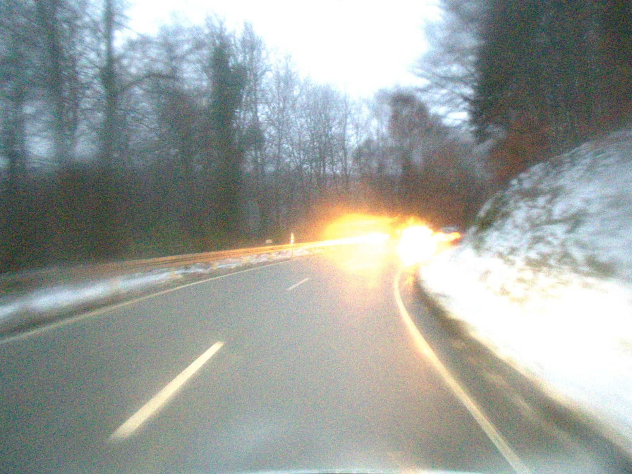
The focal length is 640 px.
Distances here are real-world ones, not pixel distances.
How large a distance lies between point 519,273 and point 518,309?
6.49 ft

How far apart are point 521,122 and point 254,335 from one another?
14847mm

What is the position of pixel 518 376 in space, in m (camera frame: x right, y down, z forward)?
(2.13, 1.40, 6.65)

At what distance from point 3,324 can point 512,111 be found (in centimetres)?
1699

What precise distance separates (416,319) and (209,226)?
22.4m

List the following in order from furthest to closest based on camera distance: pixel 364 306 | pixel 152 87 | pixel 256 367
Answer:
pixel 152 87
pixel 364 306
pixel 256 367

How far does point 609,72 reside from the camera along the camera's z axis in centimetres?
1127

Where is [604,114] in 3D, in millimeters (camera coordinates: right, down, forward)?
(5682, -2303, 12372)

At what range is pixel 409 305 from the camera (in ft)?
45.1

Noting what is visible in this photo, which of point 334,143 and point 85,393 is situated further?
point 334,143

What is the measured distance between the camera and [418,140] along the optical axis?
37.1 metres

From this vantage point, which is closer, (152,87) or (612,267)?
(612,267)

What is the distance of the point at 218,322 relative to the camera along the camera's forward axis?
10.7m

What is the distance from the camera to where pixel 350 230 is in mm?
61176

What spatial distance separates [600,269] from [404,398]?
518 centimetres

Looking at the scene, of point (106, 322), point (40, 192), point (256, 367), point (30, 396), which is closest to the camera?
point (30, 396)

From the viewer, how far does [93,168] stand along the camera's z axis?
23.1m

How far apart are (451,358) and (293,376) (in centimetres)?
221

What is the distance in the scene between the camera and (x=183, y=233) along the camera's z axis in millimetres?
31748

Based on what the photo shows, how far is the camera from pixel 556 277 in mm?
11048

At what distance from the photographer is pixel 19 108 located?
25244 millimetres

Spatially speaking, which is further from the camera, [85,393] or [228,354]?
[228,354]

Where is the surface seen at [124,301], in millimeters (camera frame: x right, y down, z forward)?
(-3967, 1272, 13349)
